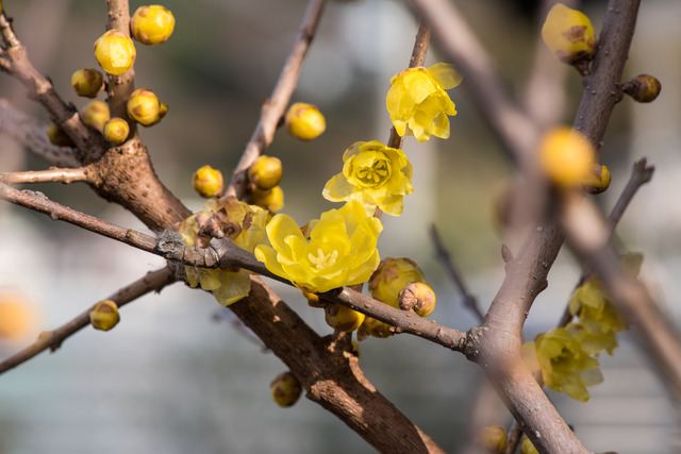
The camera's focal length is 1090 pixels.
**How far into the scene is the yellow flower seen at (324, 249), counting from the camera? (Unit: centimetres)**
22.0 cm.

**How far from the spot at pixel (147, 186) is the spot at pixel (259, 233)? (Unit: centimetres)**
3.5 cm.

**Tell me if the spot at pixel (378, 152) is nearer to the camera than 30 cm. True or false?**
True.

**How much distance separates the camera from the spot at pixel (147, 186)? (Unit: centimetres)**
25.4 cm.

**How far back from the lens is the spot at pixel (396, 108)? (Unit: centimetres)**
22.5 cm.

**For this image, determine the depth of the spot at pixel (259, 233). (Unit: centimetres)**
23.5 cm.

